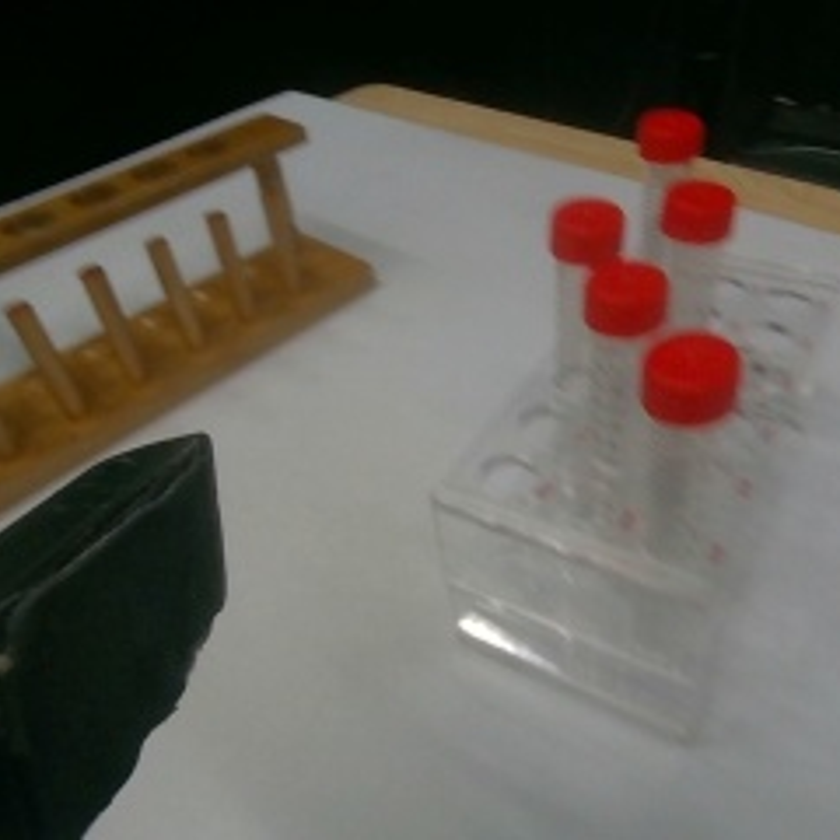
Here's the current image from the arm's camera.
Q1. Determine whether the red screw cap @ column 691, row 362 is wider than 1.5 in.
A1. no

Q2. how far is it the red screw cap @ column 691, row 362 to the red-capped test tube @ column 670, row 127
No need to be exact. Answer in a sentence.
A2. Measured in 3D, the distance from the red screw cap @ column 691, row 362 to the red-capped test tube @ column 670, row 127 is 5 in.

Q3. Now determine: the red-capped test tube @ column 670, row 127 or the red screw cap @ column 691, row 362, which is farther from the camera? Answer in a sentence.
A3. For the red-capped test tube @ column 670, row 127 versus the red screw cap @ column 691, row 362, the deeper object is the red-capped test tube.

